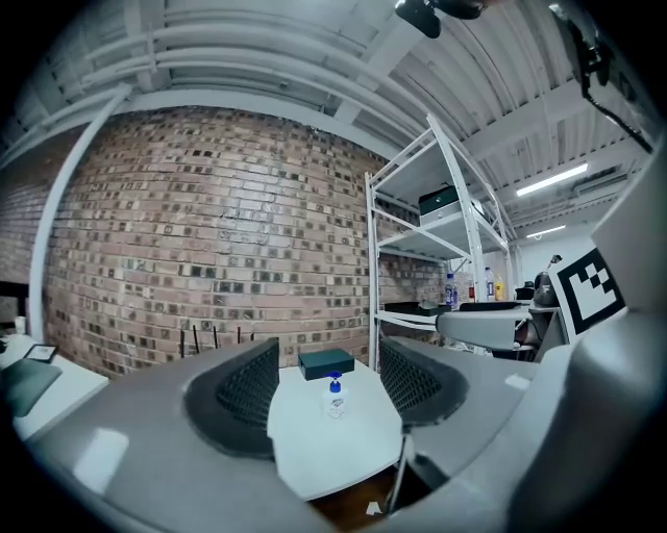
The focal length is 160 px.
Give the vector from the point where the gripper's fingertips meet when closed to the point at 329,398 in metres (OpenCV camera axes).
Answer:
(-0.015, 0.307, 0.233)

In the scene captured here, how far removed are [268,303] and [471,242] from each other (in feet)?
2.842

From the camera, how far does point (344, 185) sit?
1019 mm

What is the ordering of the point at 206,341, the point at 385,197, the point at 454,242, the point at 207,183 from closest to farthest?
the point at 206,341, the point at 207,183, the point at 454,242, the point at 385,197

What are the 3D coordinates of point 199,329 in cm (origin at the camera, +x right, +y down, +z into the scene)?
(-59.1, 29.5, 54.6)

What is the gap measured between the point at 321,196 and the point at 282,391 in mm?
1010

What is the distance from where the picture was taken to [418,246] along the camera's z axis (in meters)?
0.961

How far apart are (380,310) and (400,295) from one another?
0.947 ft

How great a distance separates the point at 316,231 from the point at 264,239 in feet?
0.942

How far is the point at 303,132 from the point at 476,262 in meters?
1.298

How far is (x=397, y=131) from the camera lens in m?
1.302

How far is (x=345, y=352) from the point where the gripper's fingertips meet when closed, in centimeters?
75.5

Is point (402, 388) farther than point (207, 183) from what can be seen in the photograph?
No

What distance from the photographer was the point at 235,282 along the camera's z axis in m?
0.653

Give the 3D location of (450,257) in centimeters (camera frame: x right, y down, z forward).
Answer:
(115.0, -5.6, 131.9)

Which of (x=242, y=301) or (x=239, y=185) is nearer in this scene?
(x=242, y=301)

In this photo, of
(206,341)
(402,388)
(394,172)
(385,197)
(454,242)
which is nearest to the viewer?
(402,388)

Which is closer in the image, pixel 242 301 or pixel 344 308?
pixel 242 301

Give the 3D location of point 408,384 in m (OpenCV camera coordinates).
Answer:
(0.038, 0.061, 0.062)

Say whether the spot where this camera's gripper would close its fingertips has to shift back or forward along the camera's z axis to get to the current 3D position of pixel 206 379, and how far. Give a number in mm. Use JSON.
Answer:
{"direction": "back", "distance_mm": 71}

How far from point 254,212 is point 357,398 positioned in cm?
93.3

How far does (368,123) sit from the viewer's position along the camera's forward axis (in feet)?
4.126

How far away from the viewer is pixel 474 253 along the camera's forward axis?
42.1cm

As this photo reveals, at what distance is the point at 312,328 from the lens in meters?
0.772

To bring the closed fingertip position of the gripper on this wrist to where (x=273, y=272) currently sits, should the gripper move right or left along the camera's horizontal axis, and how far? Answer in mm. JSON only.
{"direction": "left", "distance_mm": 294}

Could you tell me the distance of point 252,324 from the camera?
65.6cm

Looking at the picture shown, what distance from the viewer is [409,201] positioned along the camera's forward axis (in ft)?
3.882
